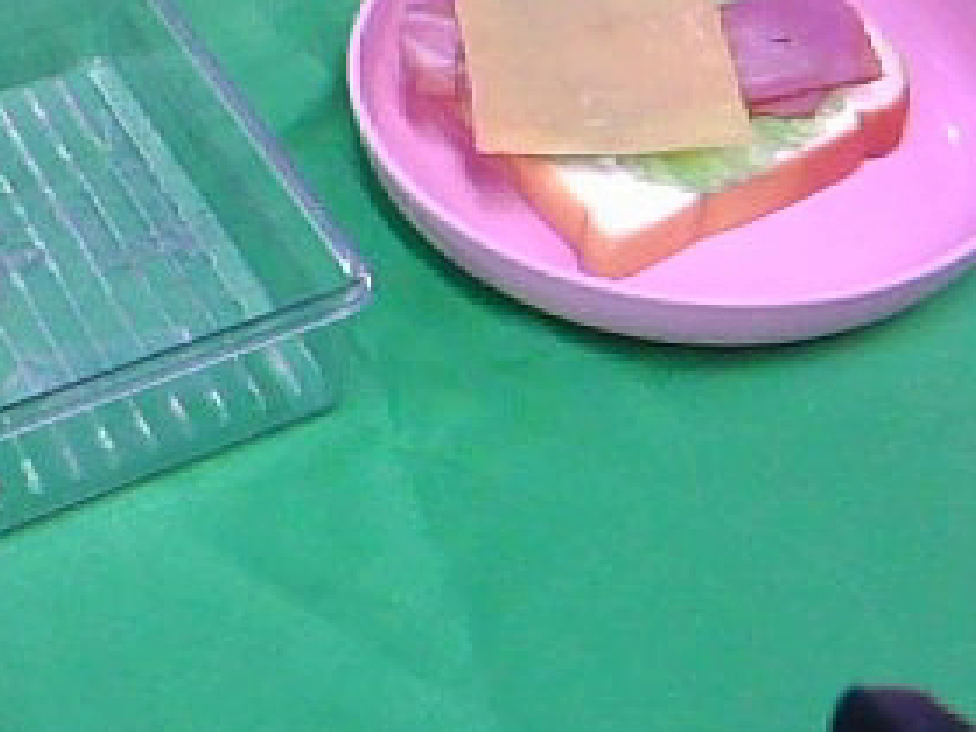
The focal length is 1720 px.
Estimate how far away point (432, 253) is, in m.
0.519
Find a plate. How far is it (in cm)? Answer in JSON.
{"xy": [876, 243], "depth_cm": 51.4}
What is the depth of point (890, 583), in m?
0.438
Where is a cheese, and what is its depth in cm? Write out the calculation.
Location: (596, 57)
Edges: (467, 54), (729, 54)
Apparent size = 729 − 467 = 262 px
Actual size ≈ 8.0 cm
Depth = focal length × actual size / apparent size = 1720 × 8.0 / 262 = 52.5 cm
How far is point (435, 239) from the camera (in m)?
0.501
